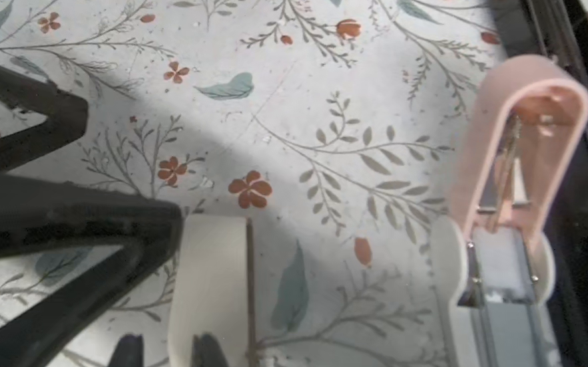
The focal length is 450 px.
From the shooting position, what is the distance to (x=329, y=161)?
0.207m

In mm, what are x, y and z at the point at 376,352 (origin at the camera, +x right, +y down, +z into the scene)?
(25, 54, 184)

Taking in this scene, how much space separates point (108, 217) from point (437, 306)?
13.5cm

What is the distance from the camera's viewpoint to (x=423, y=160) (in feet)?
0.692

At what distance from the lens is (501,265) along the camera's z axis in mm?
178

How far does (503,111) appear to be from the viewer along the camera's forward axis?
14.5 cm

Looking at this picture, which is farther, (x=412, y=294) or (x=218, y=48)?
(x=218, y=48)

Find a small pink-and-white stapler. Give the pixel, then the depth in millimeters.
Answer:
[506, 270], 178 millimeters

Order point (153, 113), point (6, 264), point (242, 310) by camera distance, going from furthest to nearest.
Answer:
point (153, 113) > point (6, 264) > point (242, 310)

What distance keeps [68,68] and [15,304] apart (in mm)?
111

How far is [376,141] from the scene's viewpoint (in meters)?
0.212

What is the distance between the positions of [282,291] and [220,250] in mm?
41

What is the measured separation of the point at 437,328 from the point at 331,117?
0.085 metres

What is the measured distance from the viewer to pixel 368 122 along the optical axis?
215 millimetres

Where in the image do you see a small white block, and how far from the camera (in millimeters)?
[212,282], 149 millimeters

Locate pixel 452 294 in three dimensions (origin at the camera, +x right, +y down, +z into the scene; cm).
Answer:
(4.9, 3.3, 17.9)

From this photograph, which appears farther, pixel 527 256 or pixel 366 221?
pixel 366 221

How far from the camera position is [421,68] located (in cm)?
22.7

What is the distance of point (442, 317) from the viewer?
18.7cm
